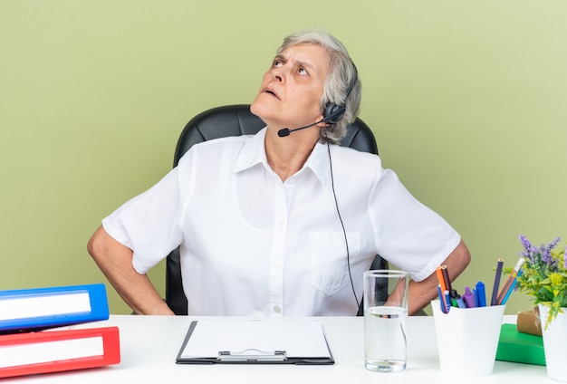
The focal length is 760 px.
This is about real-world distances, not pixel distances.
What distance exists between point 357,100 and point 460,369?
1.15 meters

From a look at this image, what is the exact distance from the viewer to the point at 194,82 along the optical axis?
97.2 inches

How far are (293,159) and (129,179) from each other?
0.71 meters

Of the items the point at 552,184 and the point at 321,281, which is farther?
the point at 552,184

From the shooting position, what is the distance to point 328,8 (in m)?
2.48

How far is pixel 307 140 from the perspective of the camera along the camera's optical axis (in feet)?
6.69

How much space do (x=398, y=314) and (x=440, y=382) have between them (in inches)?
4.5

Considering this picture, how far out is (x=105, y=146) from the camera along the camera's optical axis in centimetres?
246

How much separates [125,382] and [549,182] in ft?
5.93

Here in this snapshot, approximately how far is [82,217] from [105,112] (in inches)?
13.9

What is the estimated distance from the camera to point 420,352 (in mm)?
1241

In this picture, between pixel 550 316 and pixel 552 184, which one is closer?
pixel 550 316

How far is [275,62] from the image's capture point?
204cm

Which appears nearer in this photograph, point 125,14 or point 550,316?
point 550,316

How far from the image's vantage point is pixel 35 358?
1.08 m

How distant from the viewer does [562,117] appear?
8.08ft

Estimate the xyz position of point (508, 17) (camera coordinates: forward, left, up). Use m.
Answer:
(2.46, -0.73, 0.57)

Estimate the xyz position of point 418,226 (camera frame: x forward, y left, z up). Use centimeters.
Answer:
(201, -36, -9)

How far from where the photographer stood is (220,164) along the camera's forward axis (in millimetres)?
1996

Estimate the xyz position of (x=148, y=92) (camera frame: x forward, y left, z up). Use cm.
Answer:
(246, 44, 32)

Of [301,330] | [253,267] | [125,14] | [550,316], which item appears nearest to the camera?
[550,316]

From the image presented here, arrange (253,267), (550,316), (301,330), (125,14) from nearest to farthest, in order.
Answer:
(550,316)
(301,330)
(253,267)
(125,14)

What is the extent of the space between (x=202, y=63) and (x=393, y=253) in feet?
3.05
